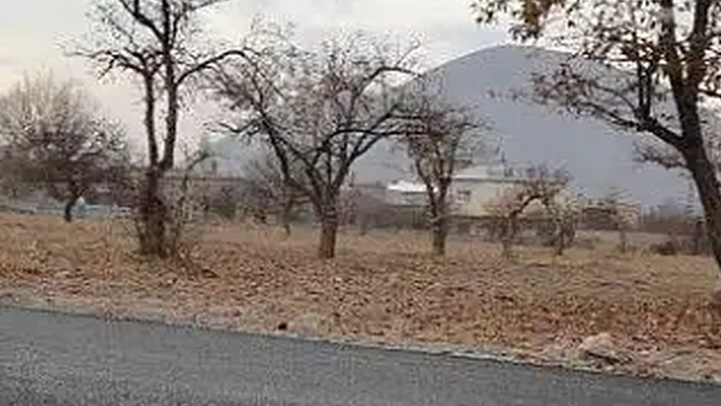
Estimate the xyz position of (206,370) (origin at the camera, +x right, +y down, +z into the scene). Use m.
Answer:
(-0.83, 0.90, 6.65)

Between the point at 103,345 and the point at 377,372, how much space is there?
168 centimetres

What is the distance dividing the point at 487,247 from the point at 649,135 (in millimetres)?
26921

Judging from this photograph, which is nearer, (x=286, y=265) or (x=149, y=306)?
(x=149, y=306)

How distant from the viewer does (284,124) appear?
2903 cm

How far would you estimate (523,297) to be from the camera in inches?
701

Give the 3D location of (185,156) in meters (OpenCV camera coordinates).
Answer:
(-3.09, -0.82, 21.74)

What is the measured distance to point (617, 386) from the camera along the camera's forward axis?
7.12 meters

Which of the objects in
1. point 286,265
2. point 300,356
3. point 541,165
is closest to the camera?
point 300,356

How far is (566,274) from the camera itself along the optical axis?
26545 millimetres

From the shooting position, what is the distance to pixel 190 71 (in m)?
21.5

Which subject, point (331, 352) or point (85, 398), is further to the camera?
point (331, 352)

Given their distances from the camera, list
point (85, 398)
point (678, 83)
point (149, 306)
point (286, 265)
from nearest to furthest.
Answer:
1. point (85, 398)
2. point (149, 306)
3. point (678, 83)
4. point (286, 265)

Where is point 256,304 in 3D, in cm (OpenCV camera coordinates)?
(-110, 107, 1313)

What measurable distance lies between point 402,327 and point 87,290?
3.81 metres

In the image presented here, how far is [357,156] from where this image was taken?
29.0 metres

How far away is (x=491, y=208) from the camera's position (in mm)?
41283

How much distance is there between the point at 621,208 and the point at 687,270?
18.7m

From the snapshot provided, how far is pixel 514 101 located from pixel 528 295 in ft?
10.6

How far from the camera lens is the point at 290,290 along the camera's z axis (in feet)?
53.4

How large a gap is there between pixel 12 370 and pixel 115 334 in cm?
186

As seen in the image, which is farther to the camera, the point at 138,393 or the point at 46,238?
the point at 46,238

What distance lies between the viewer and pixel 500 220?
36.7 metres
